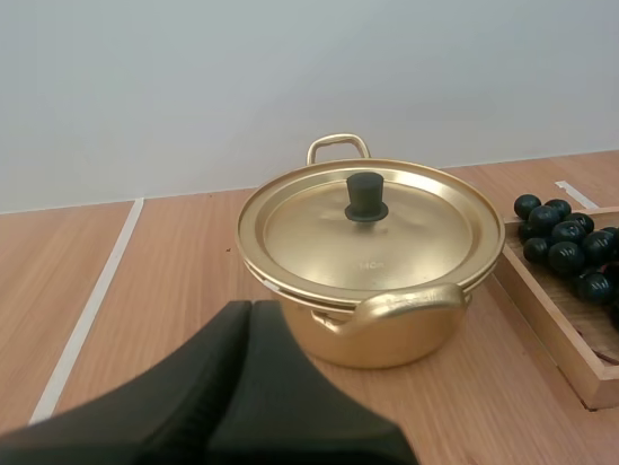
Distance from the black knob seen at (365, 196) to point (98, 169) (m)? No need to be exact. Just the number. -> 0.33
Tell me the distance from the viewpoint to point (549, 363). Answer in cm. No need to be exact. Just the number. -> 27
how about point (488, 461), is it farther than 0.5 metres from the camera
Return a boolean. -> False
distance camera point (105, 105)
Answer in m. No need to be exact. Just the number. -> 0.43
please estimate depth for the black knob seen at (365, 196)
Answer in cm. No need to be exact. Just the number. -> 27
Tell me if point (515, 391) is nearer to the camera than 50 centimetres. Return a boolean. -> True
